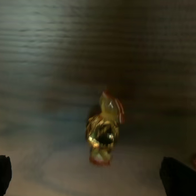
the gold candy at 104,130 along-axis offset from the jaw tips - 0.7 inches.
